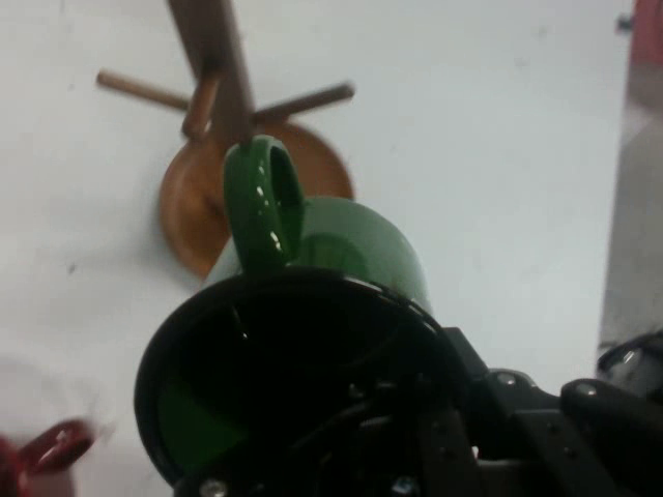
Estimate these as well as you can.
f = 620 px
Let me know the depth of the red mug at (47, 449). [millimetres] 386
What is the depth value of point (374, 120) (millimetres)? 533
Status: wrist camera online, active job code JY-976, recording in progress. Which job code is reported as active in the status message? The active job code is JY-976.
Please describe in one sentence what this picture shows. A green mug with a dark rim is seen close up near a wooden stand with pegs, with black gripper parts in the lower part of the view and a red object at the lower left.
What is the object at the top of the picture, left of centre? It is a wooden stand with a round base and several pegs.
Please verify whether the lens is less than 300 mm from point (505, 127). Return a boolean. false
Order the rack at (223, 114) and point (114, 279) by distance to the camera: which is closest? rack at (223, 114)
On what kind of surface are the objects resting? The objects are resting on a white surface.
